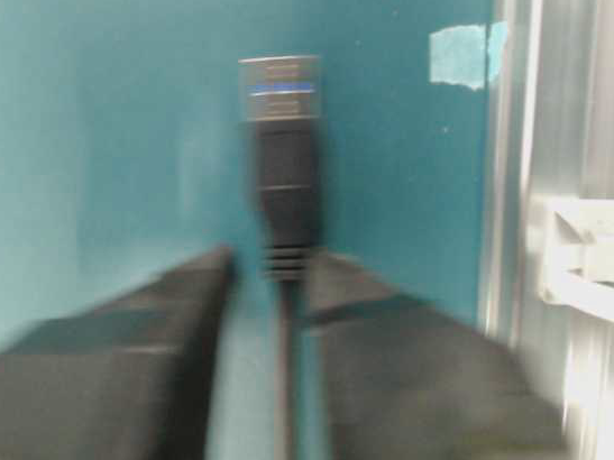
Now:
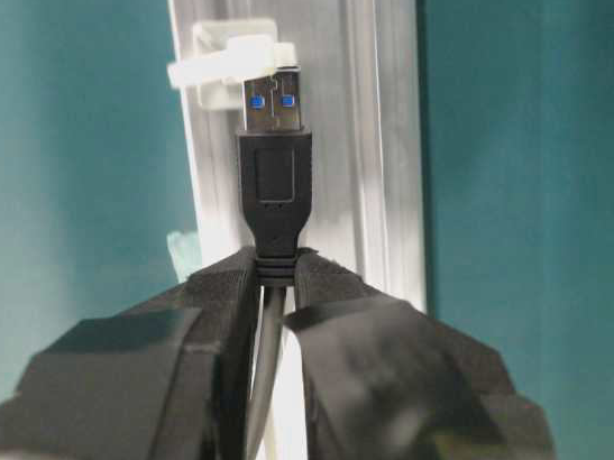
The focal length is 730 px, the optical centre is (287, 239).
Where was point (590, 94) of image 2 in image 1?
out of view
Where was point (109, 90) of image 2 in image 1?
[388, 241]
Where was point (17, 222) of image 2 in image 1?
[254, 382]
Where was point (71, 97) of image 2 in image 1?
[341, 246]
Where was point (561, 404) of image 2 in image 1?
out of view
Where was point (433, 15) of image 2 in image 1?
out of view
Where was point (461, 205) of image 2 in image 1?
out of view
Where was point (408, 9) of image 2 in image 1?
out of view
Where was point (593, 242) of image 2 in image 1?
out of view
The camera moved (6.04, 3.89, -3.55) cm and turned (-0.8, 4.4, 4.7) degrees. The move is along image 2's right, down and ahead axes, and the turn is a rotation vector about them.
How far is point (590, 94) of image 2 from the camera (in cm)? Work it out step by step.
Match in image 1: out of view, so can't triangulate
Depth by eye ≈ 21.7 cm
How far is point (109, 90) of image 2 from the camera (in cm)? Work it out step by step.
Match in image 1: (388, 241)
Lens distortion: small
Corrected for the turn = (388, 241) rotated by (0.8, -4.4, -4.7) degrees = (331, 225)
Shift in x = 331 − 109 = 222 px
Pixels from centre = 331 − 287 = 44 px
Depth = (focal length × move right − pixels from centre × move ahead) ÷ shift = (730 × 6.04 − 44 × (-3.55)) ÷ 222 = (4409.2 − (-156.2)) ÷ 222 = 4565.4 ÷ 222 = 20.6 cm
